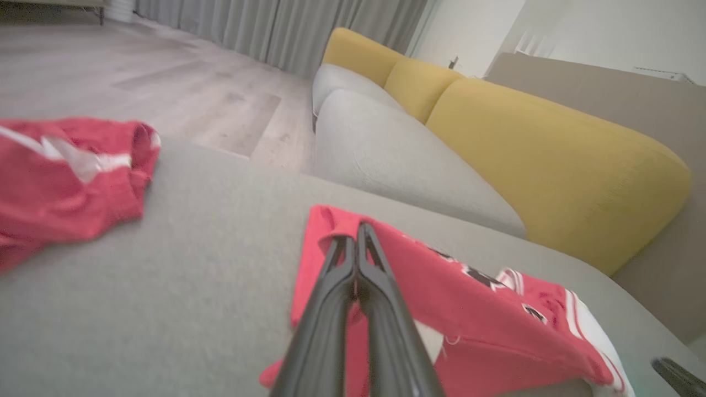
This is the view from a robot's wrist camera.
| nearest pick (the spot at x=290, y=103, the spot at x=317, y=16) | the spot at x=290, y=103 |
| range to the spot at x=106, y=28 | 1.94 m |
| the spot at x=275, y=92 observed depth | 2.21 m |
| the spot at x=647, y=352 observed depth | 0.35 m |
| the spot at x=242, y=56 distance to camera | 3.02 m |
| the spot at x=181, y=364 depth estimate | 0.15 m |
